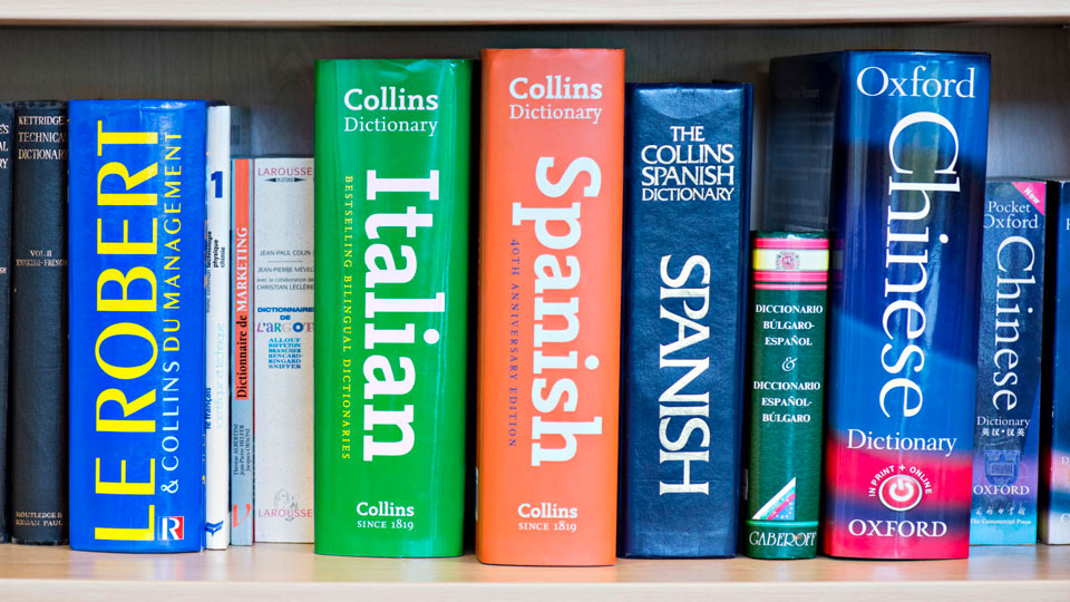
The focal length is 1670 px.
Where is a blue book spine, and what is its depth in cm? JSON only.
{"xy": [892, 283], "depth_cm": 87.0}
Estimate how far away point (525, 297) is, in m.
0.86
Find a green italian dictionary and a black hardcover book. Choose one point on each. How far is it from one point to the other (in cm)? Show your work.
Green italian dictionary: at (391, 304), depth ≈ 86.8 cm
Black hardcover book: at (39, 326), depth ≈ 89.0 cm
Offset across the image ≈ 19.0 cm
Depth offset = 89.0 - 86.8 = 2.2 cm
Straight-line distance = √(offset across the image² + depth offset²) = √(19.0² + 2.2²) = 19.1 cm
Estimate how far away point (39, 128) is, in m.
0.88
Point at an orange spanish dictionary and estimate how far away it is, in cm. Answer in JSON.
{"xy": [552, 308], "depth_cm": 86.1}
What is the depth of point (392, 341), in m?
0.87
